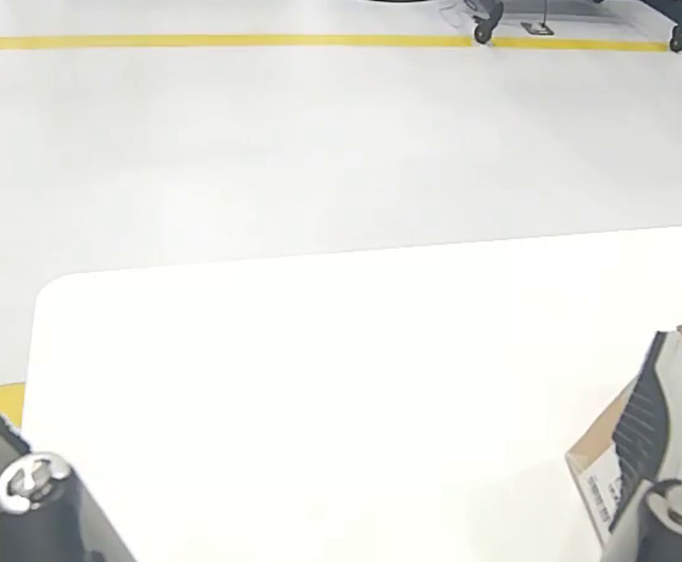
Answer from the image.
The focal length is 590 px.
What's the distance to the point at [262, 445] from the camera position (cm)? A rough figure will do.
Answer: about 42cm
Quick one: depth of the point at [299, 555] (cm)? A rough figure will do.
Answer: about 37cm
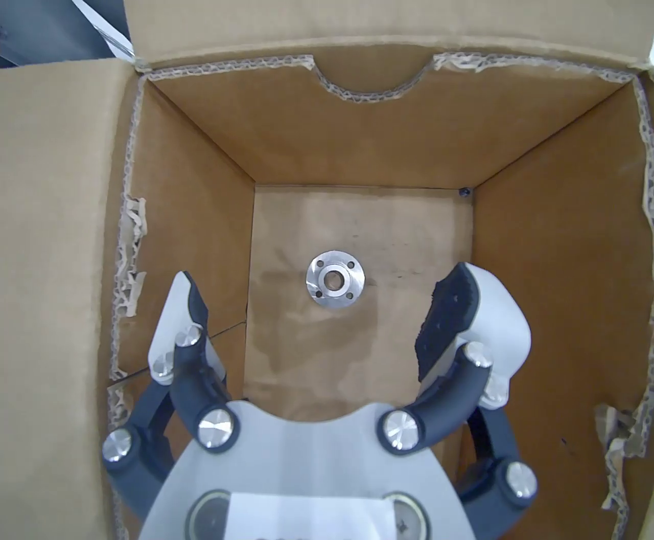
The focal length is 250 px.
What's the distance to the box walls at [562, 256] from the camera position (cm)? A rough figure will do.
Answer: about 12cm
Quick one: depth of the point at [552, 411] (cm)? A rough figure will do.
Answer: about 12cm
